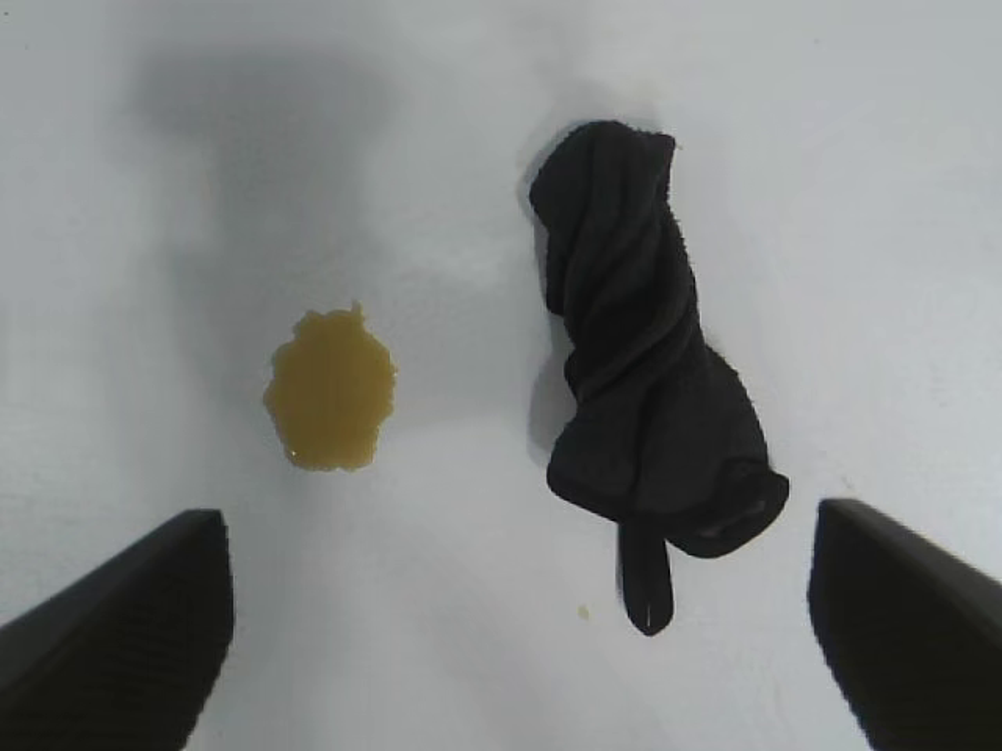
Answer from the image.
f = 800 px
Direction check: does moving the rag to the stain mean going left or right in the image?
Left

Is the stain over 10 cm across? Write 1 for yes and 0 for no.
0

